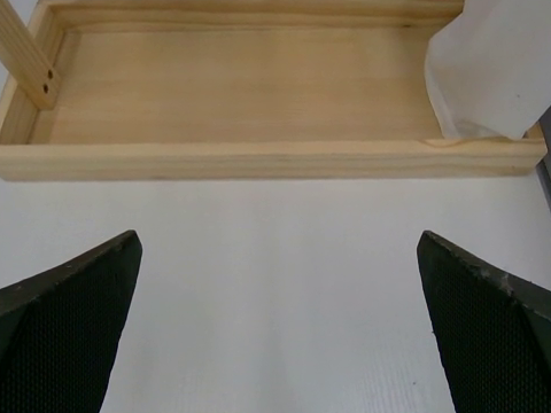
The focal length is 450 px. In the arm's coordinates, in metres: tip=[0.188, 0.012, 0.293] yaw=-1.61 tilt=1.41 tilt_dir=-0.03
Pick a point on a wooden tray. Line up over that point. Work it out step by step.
Wooden tray: at (269, 84)
Where the gripper would land: (290, 366)
Offset right in the image ≈ -0.024 m
Offset up in the image ≈ 0.315 m
Image right, in the arm's axes = (cos(yaw), sin(yaw)) = (cos(-1.61), sin(-1.61)) = (-0.039, -0.999)
Image up, in the arm's axes = (-sin(yaw), cos(yaw)) = (0.999, -0.039)
Move = offset right * image right + offset up * image up = -0.024 * (-0.039, -0.999) + 0.315 * (0.999, -0.039) = (0.316, 0.012) m
New position = tip + move = (0.188, 0.012) + (0.316, 0.012) = (0.504, 0.024) m
Distance to move = sqrt(0.316^2 + 0.012^2) = 0.316 m
Lined up before the move (within 0.02 m)? 0.316 >= 0.02, so no
